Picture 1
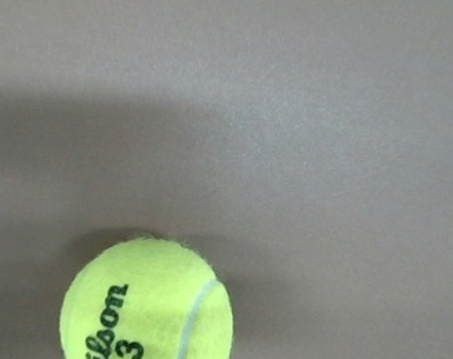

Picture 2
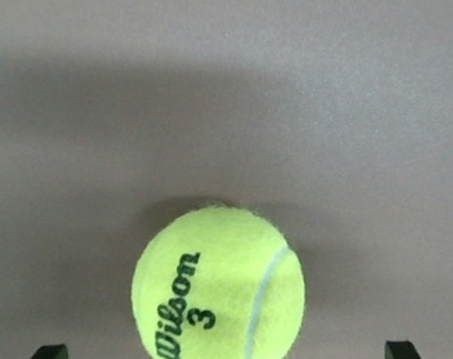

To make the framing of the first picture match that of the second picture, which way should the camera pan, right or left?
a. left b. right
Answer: a. left
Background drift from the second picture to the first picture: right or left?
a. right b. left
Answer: b. left
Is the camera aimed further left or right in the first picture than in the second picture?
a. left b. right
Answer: b. right
